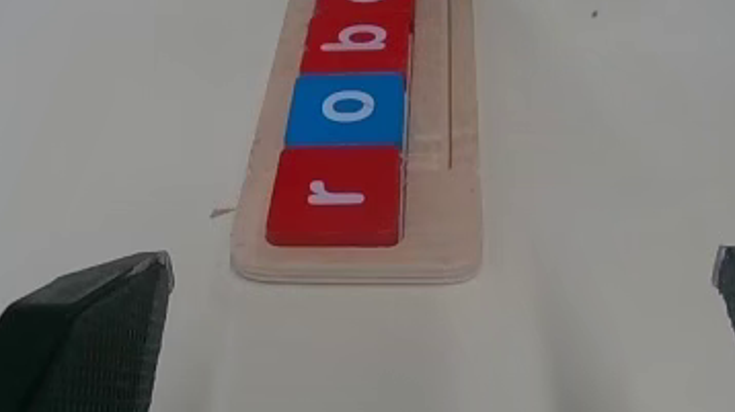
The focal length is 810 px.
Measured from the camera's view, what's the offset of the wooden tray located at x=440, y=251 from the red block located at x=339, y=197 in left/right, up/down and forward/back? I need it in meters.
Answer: right by 0.024; down by 0.012; back by 0.007
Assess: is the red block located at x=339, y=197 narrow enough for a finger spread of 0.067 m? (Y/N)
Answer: Y
